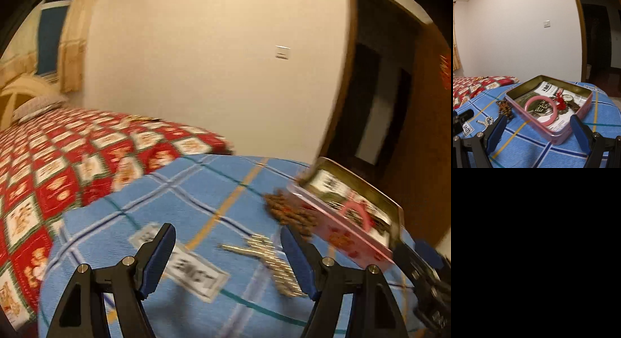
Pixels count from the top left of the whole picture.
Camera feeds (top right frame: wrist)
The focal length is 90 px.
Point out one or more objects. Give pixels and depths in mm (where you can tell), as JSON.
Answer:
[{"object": "blue checked cloth", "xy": [534, 158], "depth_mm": 120}, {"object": "pink bangle", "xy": [540, 111]}, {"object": "gold chain", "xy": [488, 121]}, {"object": "open doorway", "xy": [601, 40], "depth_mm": 1927}, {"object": "watch", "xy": [568, 97], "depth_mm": 241}, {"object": "pink tin box", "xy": [558, 136], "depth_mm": 127}]

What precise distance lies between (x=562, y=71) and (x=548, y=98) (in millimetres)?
1114

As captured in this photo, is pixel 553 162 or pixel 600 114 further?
pixel 600 114

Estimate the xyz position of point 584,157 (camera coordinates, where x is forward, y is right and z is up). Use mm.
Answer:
(103, 80, -120)

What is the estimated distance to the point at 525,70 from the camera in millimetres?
1480

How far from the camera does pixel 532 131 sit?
7.12 inches

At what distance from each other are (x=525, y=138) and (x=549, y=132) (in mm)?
61

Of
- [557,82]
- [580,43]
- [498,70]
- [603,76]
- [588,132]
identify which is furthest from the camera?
[603,76]

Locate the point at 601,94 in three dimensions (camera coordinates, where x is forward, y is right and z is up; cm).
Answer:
(24.6, 20.9, -2.9)

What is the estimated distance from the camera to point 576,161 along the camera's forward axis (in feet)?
0.331

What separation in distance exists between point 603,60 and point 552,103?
9.183 ft

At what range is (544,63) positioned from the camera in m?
1.309

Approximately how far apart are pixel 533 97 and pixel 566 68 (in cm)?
110.7

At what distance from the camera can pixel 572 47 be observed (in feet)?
3.515

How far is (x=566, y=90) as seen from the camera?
27.2cm

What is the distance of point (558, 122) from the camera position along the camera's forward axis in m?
0.189

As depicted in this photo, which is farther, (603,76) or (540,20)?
(603,76)

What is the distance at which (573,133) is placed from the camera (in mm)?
158
